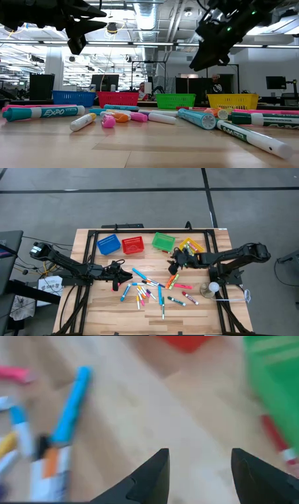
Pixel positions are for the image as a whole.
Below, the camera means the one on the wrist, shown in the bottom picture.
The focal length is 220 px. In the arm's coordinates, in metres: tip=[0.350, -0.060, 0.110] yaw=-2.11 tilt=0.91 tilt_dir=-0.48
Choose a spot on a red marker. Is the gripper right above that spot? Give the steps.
Red marker: pixel (277, 441)
Going straight down, the gripper lands at: (199, 502)
Error right in the image ≈ 0.089 m
Error up in the image ≈ 0.060 m
Image right, in the arm's axes = (cos(yaw), sin(yaw)) = (cos(-2.11), sin(-2.11)) = (-0.513, -0.858)
Image up, in the arm's axes = (-sin(yaw), cos(yaw)) = (0.858, -0.513)
Move = error right * image right + error up * image up = 0.089 * (-0.513, -0.858) + 0.060 * (0.858, -0.513) = (0.006, -0.107) m
New position = tip + move = (0.350, -0.060) + (0.006, -0.107) = (0.356, -0.167) m
Length of the move = sqrt(0.006^2 + (-0.107)^2) = 0.107 m
Lined up (within 0.02 m)? 0.107 >= 0.02, so no
